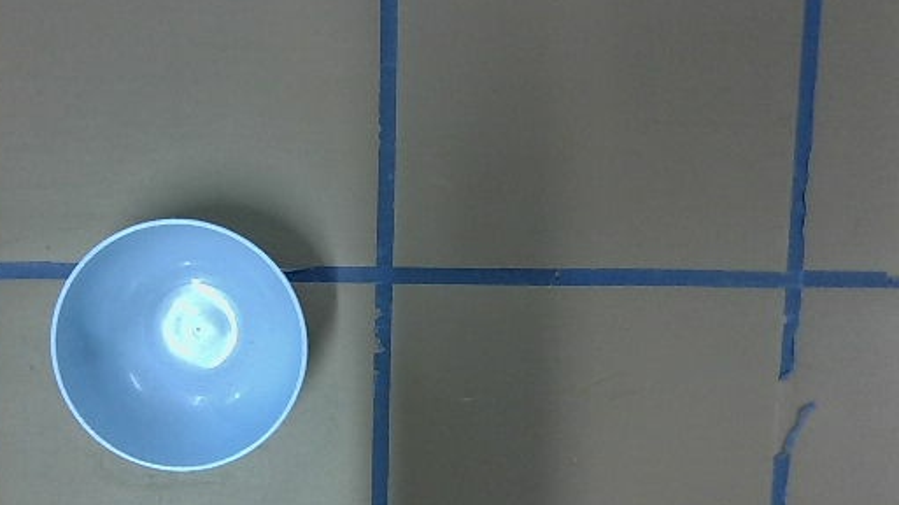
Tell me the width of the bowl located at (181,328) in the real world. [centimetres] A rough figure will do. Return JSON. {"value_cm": 14}
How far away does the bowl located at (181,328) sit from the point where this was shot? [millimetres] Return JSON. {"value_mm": 486}
